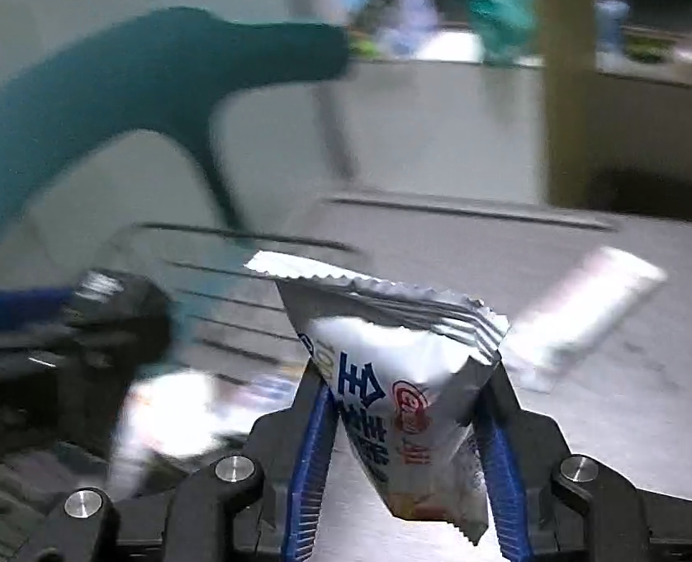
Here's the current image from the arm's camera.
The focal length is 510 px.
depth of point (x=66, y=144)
Approximately 48.1 cm.
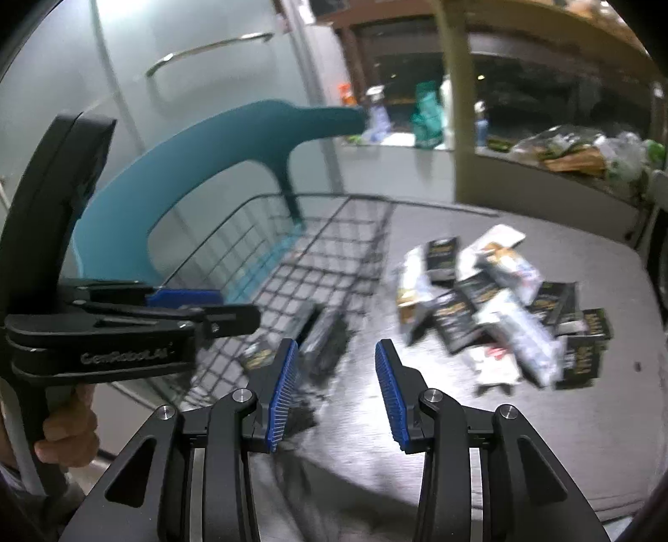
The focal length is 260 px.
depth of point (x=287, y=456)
Approximately 23.1 cm.
